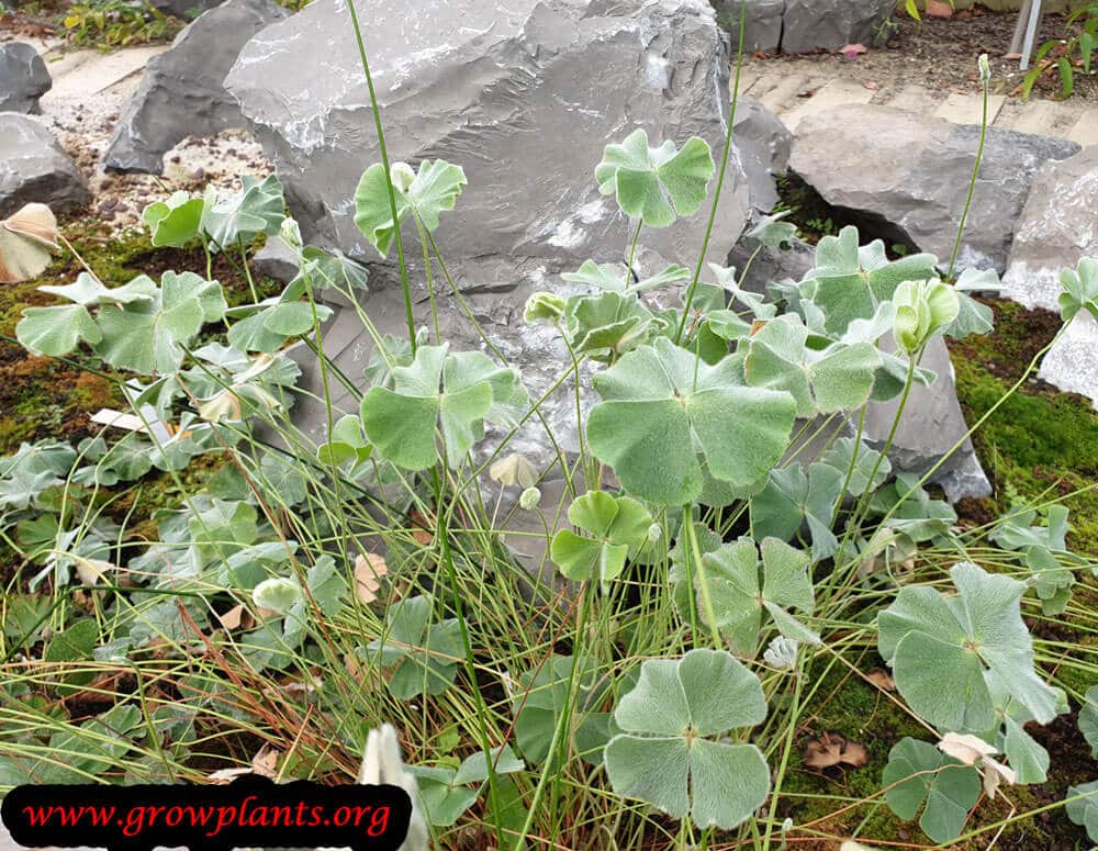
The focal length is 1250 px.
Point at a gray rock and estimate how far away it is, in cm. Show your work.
Position in the image: (921, 176)
Opposite edges: (794, 149), (1024, 200)
Span in the image = √((1024 − 794)² + (200 − 149)²) = 236 px
Physical span ≈ 27.0 cm
Depth = focal length × physical span ÷ span in the image = 1250 × 27.0 ÷ 236 = 143.0 cm
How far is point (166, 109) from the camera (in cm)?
169.6
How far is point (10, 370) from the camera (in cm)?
126.8
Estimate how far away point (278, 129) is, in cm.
112.5
